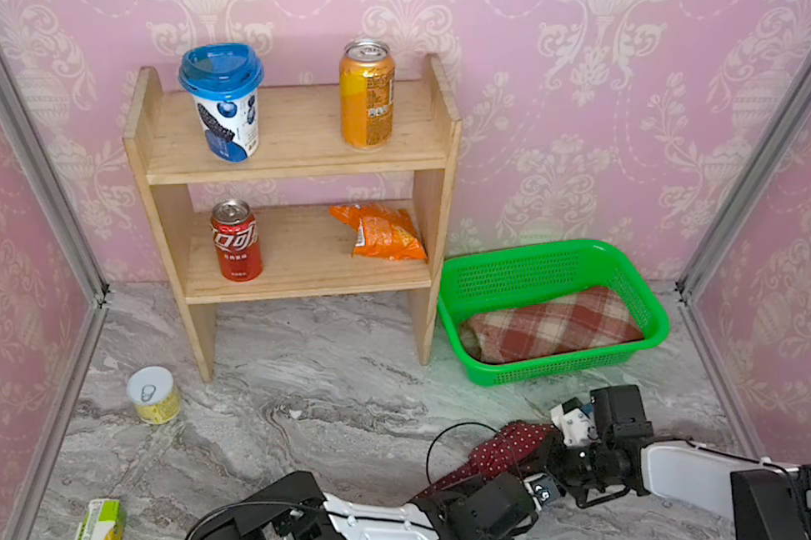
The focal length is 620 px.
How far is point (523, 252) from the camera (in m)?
1.171
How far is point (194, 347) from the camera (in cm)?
100.5
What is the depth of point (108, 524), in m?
0.879
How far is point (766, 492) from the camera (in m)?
0.499
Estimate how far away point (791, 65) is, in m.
0.914
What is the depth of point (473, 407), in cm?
105.0
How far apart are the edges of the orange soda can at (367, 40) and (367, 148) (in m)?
0.120
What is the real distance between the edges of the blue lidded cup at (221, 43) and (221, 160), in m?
0.129
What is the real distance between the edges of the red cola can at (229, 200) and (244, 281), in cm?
12.1
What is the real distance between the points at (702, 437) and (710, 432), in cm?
2.1
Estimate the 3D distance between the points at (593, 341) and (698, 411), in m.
0.213
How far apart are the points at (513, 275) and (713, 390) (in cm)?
39.8
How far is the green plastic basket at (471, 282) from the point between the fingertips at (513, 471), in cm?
38.5
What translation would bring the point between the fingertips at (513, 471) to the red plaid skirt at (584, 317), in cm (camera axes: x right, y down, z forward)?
15.5, -24.1, 12.6
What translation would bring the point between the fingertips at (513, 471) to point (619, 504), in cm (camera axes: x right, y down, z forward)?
16.1, 5.0, -0.5
